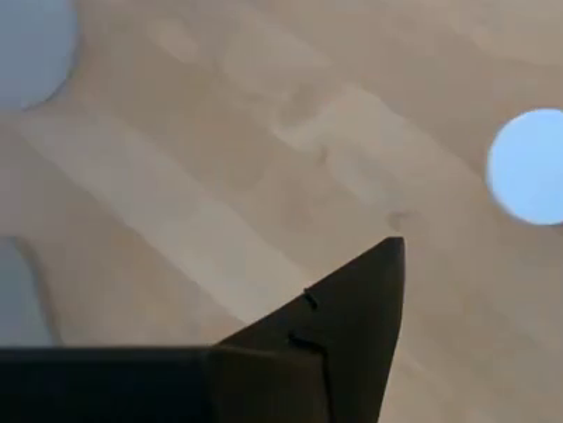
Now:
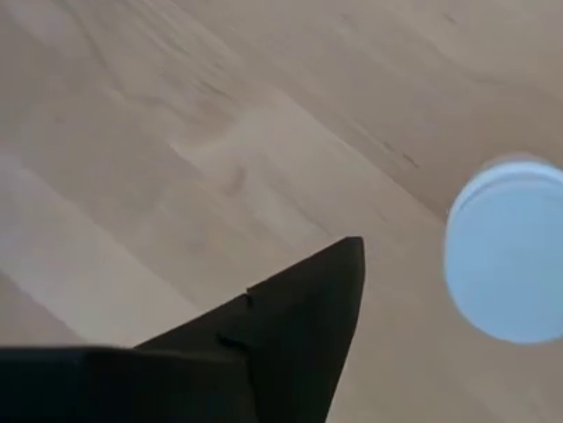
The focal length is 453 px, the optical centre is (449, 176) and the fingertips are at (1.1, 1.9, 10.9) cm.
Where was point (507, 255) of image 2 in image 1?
[532, 161]
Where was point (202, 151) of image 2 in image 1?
[296, 133]
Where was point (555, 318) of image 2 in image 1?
out of view
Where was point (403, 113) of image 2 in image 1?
[449, 93]
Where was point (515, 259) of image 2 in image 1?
[538, 163]
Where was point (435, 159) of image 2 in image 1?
[475, 127]
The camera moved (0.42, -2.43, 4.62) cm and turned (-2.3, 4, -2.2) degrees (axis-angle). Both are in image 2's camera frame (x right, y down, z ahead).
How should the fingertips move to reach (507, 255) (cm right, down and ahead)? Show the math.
Same point in image 1: (532, 161)
Lens distortion: small
Corrected for the turn = (532, 161) rotated by (2.3, -4, 2.2) degrees = (501, 146)
Shift in y = 146 - 255 = -109 px
Pixels from centre = 146 - 176 = -30 px
Depth = (focal length × move down - pixels from centre × move ahead) / shift = (453 × (-2.43) - (-30) × 4.62) / (-109) = (-1100.79 - (-138.6)) / (-109) = -962.19 / (-109) = 8.8 cm
Right of the camera = (x - centre x) × depth / focal length = (507 - 449) × 8.8 / 453 = 1.1 cm
Down from the camera = (y - centre y) × depth / focal length = (255 - 176) × 8.8 / 453 = 1.5 cm
From the fingertips = (right, down, depth) - fingertips = (1.1, 1.5, 8.8) - (1.1, 1.9, 10.9) = (0.0, -0.4, -2.1) cm
If I closed now, would that point be between the fingertips? maybe
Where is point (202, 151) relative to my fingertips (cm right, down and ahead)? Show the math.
Same point in image 1: (296, 133)
Lens distortion: small
Corrected for the turn = (296, 133) rotated by (2.3, -4, 2.2) degrees = (261, 107)
Shift in x = 261 - 202 = 59 px
Pixels from centre = 261 - 449 = -188 px
Depth = (focal length × move right - pixels from centre × move ahead) / shift = (453 × 0.42 - (-188) × 4.62) / 59 = (190.26 - (-868.56)) / 59 = 1058.82 / 59 = 17.9 cm
Right of the camera = (x - centre x) × depth / focal length = (202 - 449) × 17.9 / 453 = -9.8 cm
Down from the camera = (y - centre y) × depth / focal length = (151 - 176) × 17.9 / 453 = -1.0 cm
From the fingertips = (right, down, depth) - fingertips = (-9.8, -1.0, 17.9) - (1.1, 1.9, 10.9) = (-10.9, -2.9, 7.0) cm
If I closed now, would that point be between the fingertips? no
